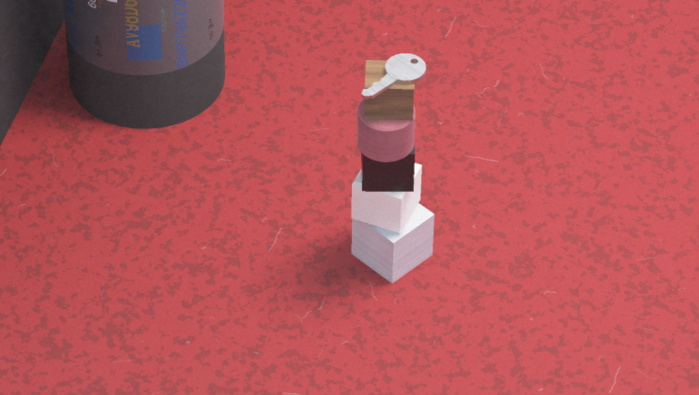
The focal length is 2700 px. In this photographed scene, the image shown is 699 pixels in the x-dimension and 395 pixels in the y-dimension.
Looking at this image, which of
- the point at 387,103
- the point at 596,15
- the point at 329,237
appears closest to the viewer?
the point at 387,103

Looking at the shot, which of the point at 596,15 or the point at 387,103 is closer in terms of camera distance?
the point at 387,103

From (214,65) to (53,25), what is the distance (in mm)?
108

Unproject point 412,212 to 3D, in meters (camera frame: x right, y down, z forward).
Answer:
(0.033, 0.008, 1.408)

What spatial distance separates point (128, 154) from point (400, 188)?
181 mm

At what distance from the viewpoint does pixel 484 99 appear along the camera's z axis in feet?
4.97

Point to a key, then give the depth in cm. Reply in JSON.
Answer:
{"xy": [398, 74], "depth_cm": 133.3}

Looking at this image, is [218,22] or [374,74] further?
[218,22]

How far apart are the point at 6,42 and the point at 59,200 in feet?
0.30

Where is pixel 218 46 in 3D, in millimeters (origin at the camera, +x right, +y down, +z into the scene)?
(-72, -84, 1492)

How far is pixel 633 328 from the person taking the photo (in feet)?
4.57

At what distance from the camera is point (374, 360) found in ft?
4.51

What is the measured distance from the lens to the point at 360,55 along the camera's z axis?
1541mm

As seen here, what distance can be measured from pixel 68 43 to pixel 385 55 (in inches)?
7.20

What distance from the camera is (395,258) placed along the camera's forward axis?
4.598 feet

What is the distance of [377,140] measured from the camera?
1.34m

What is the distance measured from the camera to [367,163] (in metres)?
1.36

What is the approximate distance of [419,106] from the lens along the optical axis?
1511 millimetres

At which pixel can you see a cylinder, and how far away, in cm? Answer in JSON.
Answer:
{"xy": [384, 137], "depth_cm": 134.3}
